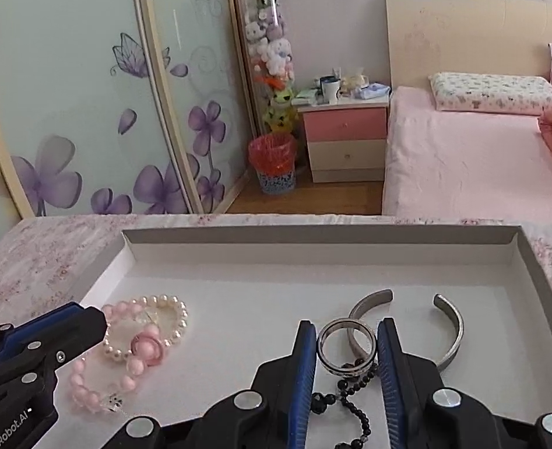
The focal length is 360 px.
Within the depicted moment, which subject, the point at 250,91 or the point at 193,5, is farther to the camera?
the point at 250,91

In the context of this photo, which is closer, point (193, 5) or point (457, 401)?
point (457, 401)

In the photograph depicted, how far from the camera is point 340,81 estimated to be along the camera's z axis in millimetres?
1876

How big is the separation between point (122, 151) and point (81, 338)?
1266mm

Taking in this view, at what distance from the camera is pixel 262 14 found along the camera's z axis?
68.24 inches

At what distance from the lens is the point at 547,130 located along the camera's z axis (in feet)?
3.40

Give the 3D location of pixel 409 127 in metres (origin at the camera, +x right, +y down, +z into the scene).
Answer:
(0.522, -0.397, 1.337)

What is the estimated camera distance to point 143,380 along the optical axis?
20.4 cm

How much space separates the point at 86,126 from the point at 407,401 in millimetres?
1289

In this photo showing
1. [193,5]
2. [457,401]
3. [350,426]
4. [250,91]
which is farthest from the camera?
[250,91]

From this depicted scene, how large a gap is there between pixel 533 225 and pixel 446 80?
1.58 meters

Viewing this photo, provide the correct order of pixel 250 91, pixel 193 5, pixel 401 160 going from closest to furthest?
pixel 401 160 → pixel 193 5 → pixel 250 91

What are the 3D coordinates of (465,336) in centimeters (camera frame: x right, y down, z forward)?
(10.7, 6.5, 17.9)

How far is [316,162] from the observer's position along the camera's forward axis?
6.429 feet

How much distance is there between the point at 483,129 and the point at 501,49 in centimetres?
76.8

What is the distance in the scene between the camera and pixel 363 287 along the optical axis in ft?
0.77

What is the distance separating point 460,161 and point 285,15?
146.0cm

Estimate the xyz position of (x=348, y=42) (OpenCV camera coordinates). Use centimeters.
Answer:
(37.7, -105.5, 186.5)

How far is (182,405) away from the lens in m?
0.18

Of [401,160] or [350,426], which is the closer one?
[350,426]

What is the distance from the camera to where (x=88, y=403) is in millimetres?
186

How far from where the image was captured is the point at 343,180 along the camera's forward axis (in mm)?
1964

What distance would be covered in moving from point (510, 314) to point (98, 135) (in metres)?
1.30
